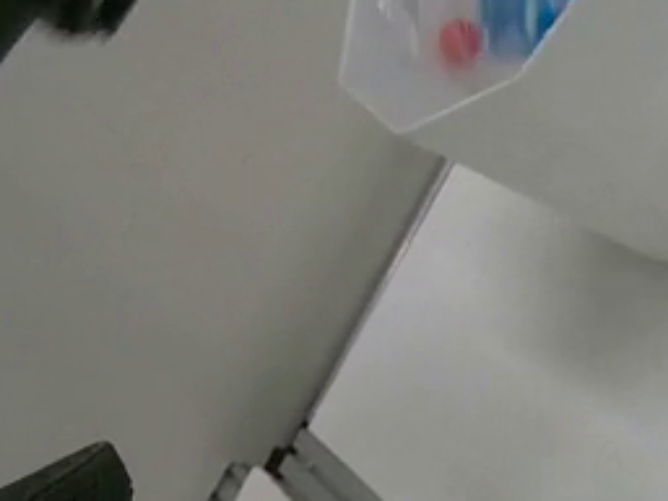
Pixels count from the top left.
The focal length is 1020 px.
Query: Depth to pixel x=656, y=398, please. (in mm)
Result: Approx. 712 millimetres
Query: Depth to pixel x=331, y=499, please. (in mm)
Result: Approx. 949 millimetres
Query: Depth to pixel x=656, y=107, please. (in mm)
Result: Approx. 557 millimetres
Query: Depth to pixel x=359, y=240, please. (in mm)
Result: Approx. 1069 millimetres
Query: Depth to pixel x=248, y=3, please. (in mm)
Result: Approx. 929 millimetres
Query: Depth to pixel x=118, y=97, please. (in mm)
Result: Approx. 897 millimetres
